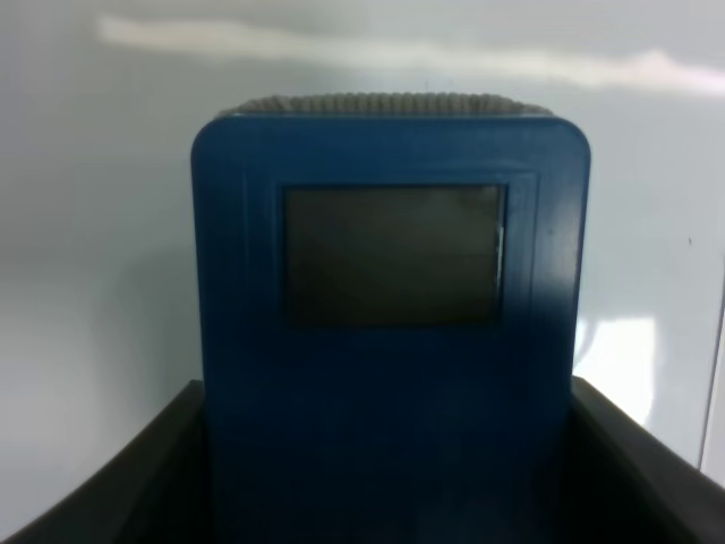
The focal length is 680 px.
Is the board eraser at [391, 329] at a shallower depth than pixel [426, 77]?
yes
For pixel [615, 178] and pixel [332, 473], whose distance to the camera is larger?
Depth comparison of pixel [615, 178] and pixel [332, 473]: the farther is pixel [615, 178].
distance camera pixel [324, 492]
By my estimate, pixel [324, 492] is 11 cm from the camera.
